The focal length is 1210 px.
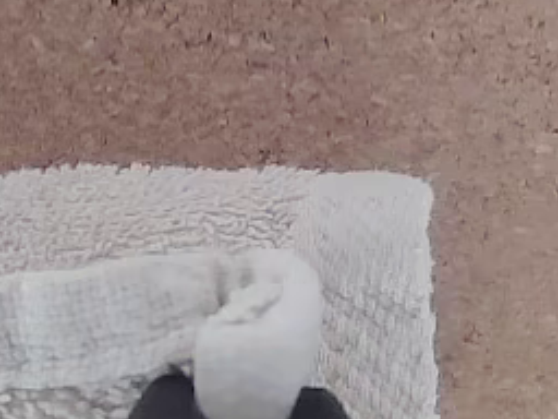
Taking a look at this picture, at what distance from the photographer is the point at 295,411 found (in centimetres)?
8.7

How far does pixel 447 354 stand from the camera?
7.61 inches

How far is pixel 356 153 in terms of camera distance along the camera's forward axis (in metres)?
0.20

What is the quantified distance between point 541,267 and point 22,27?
95mm

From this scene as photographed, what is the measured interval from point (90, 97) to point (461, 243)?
6.5 centimetres

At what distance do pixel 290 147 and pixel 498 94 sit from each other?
0.117 ft

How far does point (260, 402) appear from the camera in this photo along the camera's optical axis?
9.3 cm

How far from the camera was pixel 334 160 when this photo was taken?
196 mm

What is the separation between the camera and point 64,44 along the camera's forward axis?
19.8cm

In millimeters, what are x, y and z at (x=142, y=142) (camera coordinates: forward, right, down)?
(196, -22, -11)

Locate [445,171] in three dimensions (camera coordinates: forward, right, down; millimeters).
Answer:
(196, 27, -6)

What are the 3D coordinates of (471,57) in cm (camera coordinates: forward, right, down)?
(19.8, 3.2, -2.5)

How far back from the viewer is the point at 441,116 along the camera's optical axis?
0.20m

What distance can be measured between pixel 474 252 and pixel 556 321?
0.02 metres

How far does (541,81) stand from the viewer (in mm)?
197

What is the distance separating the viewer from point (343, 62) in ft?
0.65
